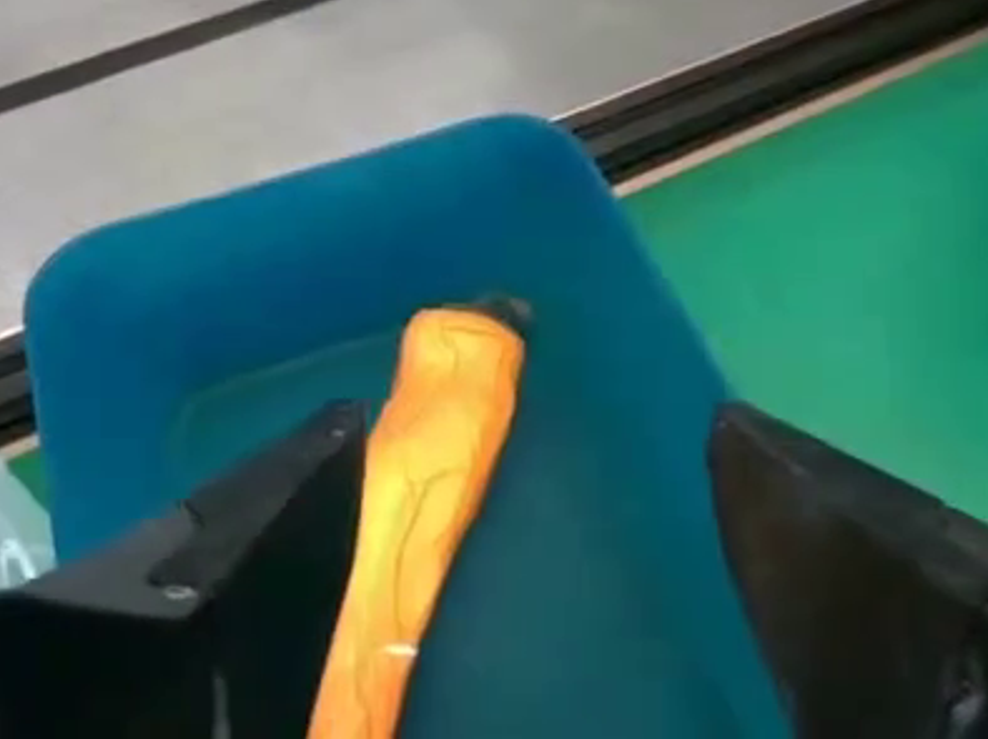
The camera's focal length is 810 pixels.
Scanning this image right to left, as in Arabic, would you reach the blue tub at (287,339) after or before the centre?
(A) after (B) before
A
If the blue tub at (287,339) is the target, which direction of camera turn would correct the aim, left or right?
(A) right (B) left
B
